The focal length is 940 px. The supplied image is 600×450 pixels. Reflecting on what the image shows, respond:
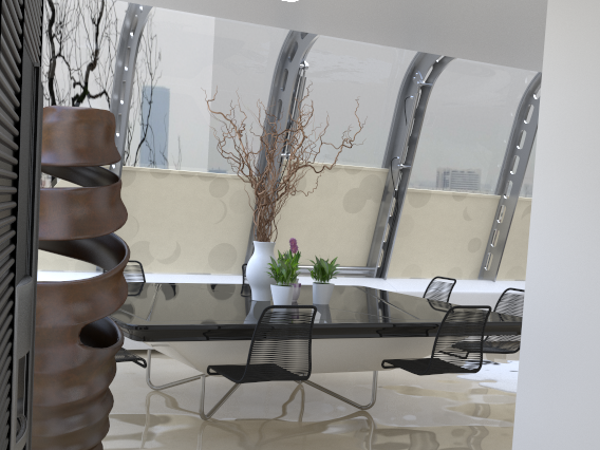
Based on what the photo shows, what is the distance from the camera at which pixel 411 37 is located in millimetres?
7774

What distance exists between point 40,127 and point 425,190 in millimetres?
7652

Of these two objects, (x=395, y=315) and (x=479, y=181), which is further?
(x=479, y=181)

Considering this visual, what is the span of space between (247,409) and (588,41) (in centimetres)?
387

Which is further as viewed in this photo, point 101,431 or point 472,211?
point 472,211

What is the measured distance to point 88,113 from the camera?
3999 millimetres

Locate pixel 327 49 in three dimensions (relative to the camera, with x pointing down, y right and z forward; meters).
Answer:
(-1.70, 0.28, 9.22)

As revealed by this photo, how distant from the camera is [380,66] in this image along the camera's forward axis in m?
9.59

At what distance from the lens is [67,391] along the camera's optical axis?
156 inches

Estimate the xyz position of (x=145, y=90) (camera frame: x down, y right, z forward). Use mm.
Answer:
(-1217, -1401, 8687)

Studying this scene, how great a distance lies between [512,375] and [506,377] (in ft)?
0.50

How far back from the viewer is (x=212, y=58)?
886cm

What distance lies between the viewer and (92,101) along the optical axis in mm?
8517

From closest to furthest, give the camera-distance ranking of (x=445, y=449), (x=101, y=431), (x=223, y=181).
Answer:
1. (x=101, y=431)
2. (x=445, y=449)
3. (x=223, y=181)

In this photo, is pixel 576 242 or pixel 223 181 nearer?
pixel 576 242

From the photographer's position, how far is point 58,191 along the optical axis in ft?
12.9

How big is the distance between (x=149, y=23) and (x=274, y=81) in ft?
4.49

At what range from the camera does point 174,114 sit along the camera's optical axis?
8889 millimetres

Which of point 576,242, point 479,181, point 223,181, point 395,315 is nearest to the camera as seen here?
point 576,242

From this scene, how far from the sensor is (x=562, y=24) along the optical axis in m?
3.95

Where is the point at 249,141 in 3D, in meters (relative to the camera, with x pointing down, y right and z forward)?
(-0.82, -0.49, 9.30)

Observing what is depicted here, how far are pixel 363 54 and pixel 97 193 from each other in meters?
5.84

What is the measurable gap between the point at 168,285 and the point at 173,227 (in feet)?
5.35
